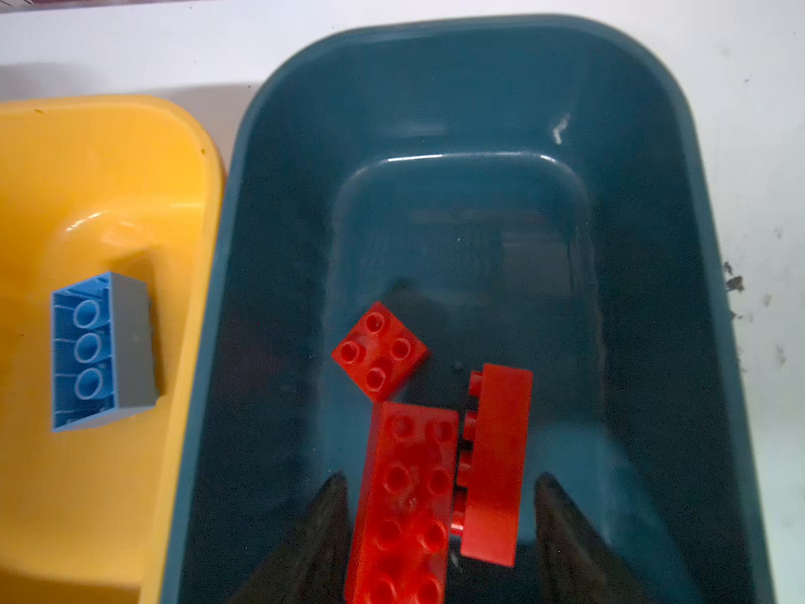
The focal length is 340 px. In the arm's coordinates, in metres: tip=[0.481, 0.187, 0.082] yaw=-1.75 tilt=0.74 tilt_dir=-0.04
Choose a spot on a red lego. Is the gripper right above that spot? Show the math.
Red lego: at (380, 353)
Going straight down, the gripper lands at: (447, 470)
Error right in the image ≈ -0.031 m
Error up in the image ≈ 0.041 m
Image right, in the arm's axes = (cos(yaw), sin(yaw)) = (cos(-1.75), sin(-1.75)) = (-0.178, -0.984)
Image up, in the arm's axes = (-sin(yaw), cos(yaw)) = (0.984, -0.178)
Move = error right · image right + error up · image up = -0.031 · (-0.178, -0.984) + 0.041 · (0.984, -0.178) = (0.046, 0.023) m
New position = tip + move = (0.481, 0.187) + (0.046, 0.023) = (0.527, 0.210) m
Distance to move = √(0.046² + 0.023²) = 0.051 m
Lined up (within 0.02 m)? 0.051 ≥ 0.02, so no
